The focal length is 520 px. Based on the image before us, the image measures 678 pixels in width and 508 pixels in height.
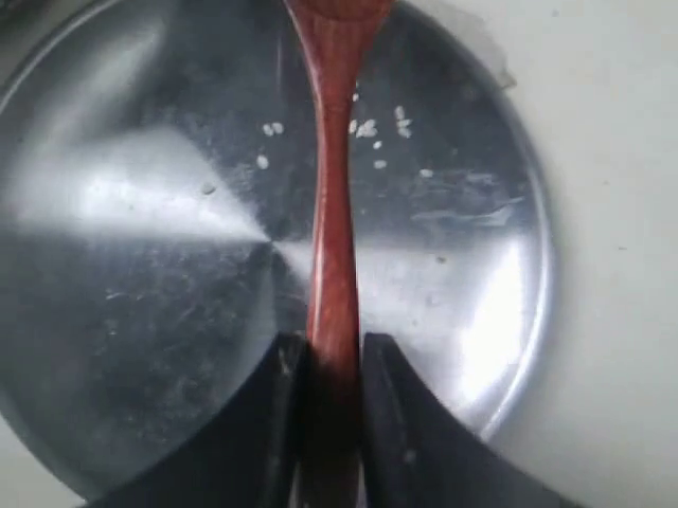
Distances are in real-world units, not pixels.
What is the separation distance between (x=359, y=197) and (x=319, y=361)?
0.322 feet

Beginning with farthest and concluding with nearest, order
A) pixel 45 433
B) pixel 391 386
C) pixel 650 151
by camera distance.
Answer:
1. pixel 650 151
2. pixel 45 433
3. pixel 391 386

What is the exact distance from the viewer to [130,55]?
0.608ft

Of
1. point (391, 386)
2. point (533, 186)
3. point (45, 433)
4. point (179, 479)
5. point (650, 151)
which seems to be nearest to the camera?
point (179, 479)

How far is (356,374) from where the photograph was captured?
106mm

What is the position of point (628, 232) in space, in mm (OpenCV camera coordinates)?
(113, 0, 205)

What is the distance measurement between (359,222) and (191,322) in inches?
2.75

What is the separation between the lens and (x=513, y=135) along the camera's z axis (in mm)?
191

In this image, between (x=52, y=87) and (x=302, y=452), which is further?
(x=52, y=87)

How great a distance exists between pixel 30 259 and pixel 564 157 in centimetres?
19.9

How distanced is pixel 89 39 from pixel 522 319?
17.9 centimetres

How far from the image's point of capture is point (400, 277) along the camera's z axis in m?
0.192

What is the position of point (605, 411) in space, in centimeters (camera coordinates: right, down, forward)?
(9.9, 6.6, 19.5)

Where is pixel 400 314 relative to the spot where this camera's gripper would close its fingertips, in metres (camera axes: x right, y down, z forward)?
(0.024, -0.002, 0.070)

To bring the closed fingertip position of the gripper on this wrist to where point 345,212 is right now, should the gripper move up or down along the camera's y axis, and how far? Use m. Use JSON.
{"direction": "up", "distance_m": 0.037}

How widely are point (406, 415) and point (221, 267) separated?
0.118 metres

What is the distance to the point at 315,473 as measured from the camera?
10.0 centimetres

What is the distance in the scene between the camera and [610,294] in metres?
0.201

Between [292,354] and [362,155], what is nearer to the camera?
[292,354]

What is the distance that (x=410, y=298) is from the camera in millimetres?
191

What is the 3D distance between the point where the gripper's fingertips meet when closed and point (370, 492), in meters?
0.028

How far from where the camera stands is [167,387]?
180mm

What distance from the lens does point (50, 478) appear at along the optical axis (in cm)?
17.5

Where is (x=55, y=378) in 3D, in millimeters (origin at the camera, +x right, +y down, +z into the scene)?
(-92, 48, 173)

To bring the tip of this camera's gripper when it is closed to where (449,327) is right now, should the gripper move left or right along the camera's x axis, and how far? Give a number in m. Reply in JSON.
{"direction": "right", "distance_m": 0.041}

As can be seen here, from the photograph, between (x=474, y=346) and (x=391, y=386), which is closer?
(x=391, y=386)

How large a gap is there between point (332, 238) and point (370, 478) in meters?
0.048
